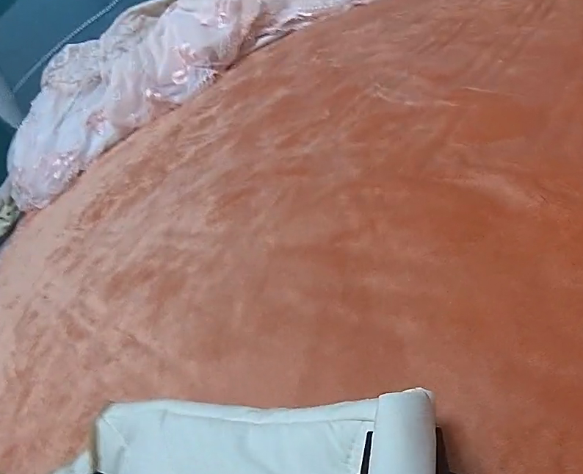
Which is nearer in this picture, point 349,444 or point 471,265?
point 349,444

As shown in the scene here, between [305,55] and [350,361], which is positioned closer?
[350,361]

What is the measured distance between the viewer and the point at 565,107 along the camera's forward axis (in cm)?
23.1

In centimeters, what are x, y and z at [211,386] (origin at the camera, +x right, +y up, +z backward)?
(-3.9, -6.7, -20.3)

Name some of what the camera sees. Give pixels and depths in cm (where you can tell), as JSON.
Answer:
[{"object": "pink lace coverlet", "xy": [272, 2]}, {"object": "jacket", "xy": [228, 466], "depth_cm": 15.1}]

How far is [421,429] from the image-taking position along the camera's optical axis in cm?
9.5

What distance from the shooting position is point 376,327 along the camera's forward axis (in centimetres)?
17.5

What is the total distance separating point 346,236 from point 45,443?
0.25 m

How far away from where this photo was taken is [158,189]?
0.49 m

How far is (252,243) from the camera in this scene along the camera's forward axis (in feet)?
0.91

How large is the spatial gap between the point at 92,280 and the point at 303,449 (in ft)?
1.11

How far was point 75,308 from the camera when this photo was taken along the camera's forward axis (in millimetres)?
389

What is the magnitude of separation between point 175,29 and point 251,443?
98.9 cm

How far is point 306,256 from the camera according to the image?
0.24 meters

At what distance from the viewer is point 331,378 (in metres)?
0.17

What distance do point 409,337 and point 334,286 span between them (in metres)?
0.05

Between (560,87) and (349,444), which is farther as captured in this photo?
(560,87)

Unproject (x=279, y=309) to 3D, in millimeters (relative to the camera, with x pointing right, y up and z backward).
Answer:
(-6, -34, -217)
